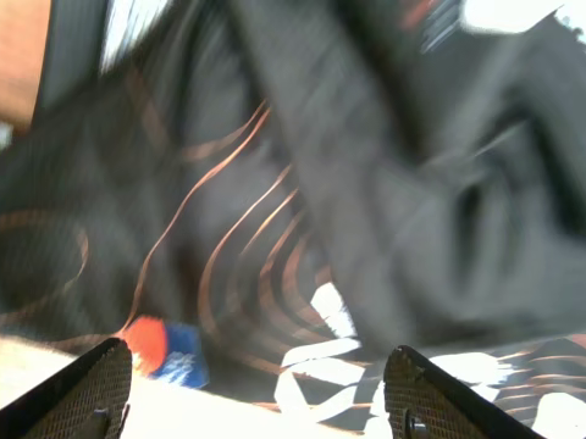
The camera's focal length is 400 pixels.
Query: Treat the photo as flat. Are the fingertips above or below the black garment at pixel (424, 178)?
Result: below
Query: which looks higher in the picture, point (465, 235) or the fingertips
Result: point (465, 235)
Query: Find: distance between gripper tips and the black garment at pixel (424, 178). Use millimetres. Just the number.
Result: 94
